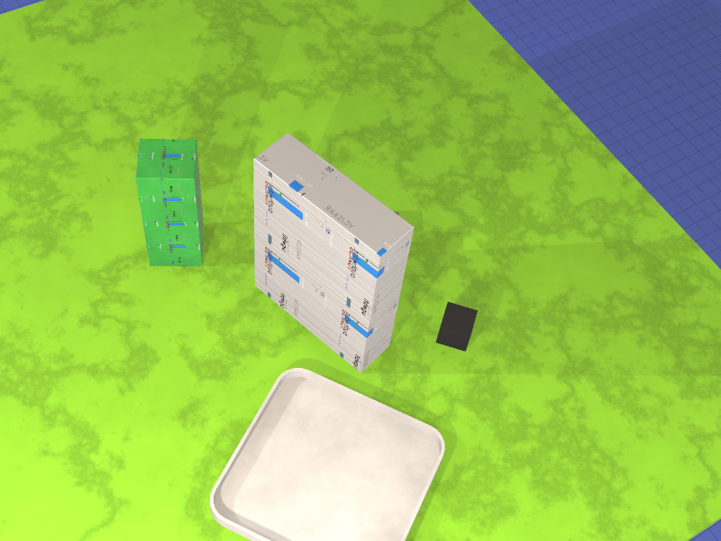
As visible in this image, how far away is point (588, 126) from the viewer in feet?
8.240

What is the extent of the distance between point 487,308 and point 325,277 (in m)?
0.291

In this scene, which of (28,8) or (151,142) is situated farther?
(28,8)

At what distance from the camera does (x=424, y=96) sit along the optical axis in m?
1.676

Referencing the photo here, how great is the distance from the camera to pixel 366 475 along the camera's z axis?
1.292 metres

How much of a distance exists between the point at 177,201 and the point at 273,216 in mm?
144

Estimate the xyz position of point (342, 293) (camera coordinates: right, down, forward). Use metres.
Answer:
(-0.023, 0.029, 1.269)

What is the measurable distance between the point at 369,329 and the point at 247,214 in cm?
33.1

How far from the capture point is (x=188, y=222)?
1.364 metres

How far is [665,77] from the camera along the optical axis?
2630 mm

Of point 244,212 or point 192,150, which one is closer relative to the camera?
point 192,150

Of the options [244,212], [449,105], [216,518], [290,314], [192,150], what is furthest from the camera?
[449,105]

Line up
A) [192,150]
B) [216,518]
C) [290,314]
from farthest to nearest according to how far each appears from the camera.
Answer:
[290,314], [192,150], [216,518]

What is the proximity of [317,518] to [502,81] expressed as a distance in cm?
82.7

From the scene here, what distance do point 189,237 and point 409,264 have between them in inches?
12.68

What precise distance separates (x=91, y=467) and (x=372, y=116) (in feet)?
2.343

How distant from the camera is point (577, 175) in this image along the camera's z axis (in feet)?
5.269

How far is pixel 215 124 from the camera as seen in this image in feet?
5.264

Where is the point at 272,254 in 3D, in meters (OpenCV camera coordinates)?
(-0.116, -0.021, 1.339)

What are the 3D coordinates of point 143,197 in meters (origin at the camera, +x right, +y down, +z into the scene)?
(-0.281, -0.094, 1.316)

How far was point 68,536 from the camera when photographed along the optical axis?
1220 millimetres

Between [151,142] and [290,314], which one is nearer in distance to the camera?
[151,142]

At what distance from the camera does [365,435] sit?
132.2 cm
